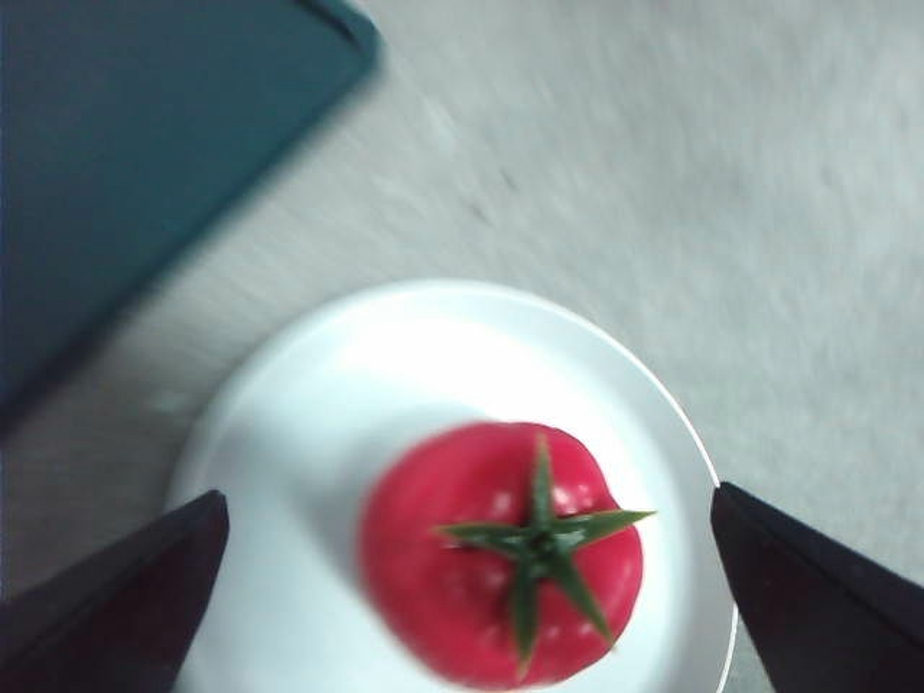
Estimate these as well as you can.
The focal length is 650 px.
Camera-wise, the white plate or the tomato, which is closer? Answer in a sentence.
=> Between the tomato and the white plate, the nearer to the camera turns out to be the tomato.
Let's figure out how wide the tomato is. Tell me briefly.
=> The tomato is roughly 74 mm across.
